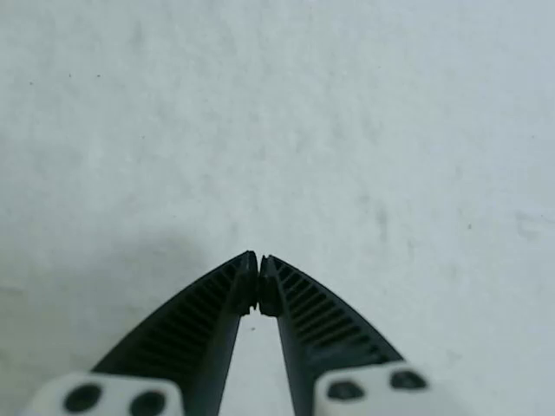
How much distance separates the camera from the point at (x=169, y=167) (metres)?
It's 0.168 m away.
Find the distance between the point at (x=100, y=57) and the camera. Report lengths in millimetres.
Around 170 mm.
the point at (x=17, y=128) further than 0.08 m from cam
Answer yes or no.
yes
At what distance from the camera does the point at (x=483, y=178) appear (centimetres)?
Estimated at 21.9 cm.
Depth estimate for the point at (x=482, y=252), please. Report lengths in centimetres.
Somewhere near 21.1 cm.
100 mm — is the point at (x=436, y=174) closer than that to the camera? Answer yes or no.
no
